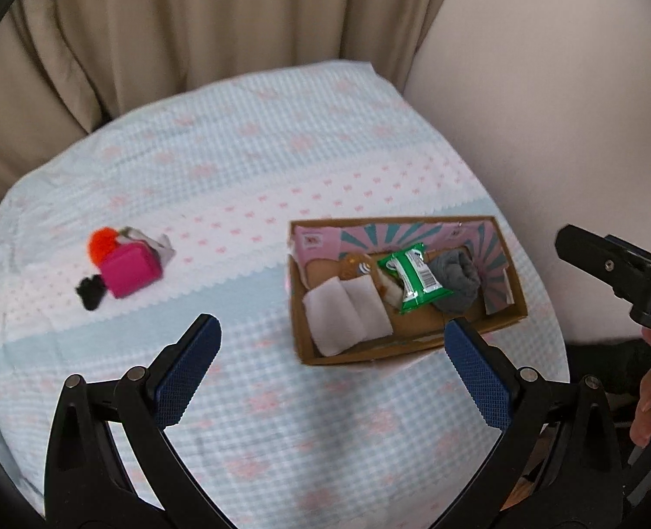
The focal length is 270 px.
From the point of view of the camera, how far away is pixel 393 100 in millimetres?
603

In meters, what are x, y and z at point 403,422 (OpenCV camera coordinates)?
(0.119, 0.248, 0.348)

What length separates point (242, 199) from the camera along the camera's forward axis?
19.39 inches

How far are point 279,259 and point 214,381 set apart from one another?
0.753 ft

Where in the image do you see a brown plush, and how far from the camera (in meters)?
[355,265], 0.389 meters

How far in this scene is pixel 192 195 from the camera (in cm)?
48.9

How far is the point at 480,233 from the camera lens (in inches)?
15.14

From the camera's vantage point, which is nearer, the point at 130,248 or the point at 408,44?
the point at 130,248

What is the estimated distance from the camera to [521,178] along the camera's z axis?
0.517 meters

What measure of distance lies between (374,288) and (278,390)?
8.20 inches

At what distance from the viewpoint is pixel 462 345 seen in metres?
0.093

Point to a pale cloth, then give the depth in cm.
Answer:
(162,245), 43.8 cm

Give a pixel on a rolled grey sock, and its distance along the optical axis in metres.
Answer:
[457, 279], 0.347 metres

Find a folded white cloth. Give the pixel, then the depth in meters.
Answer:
(346, 314), 0.366 meters

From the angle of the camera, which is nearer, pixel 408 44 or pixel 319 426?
pixel 319 426

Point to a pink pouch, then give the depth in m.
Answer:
(132, 269), 0.360 m

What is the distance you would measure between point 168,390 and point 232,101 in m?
0.668

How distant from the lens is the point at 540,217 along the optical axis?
498 millimetres

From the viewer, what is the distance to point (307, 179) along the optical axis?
1.715 ft

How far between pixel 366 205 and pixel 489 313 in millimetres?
307

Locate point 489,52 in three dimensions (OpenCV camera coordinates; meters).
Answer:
(0.423, -0.539, 0.419)

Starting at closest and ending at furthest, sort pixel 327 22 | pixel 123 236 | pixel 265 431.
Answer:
pixel 265 431 → pixel 123 236 → pixel 327 22

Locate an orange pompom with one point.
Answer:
(101, 240)
